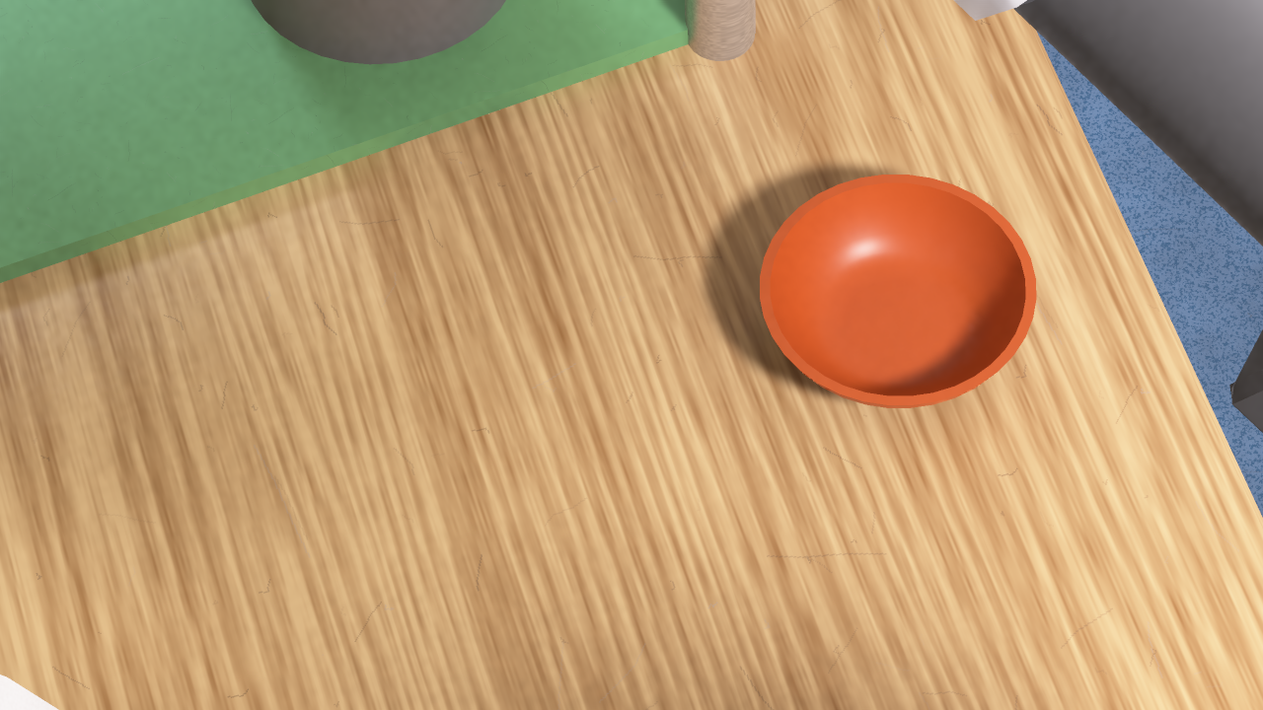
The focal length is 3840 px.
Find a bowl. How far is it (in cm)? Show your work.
Pixel: (898, 290)
Edge pixels: (760, 291), (1035, 291)
Size in pixels = 1035 - 760 = 275 px
Physical size ≈ 7.7 cm
Depth = focal length × physical size / size in pixels = 3840 × 7.7 / 275 = 107.5 cm
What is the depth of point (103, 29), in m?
1.152
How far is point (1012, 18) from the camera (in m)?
1.154
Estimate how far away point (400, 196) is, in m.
1.125
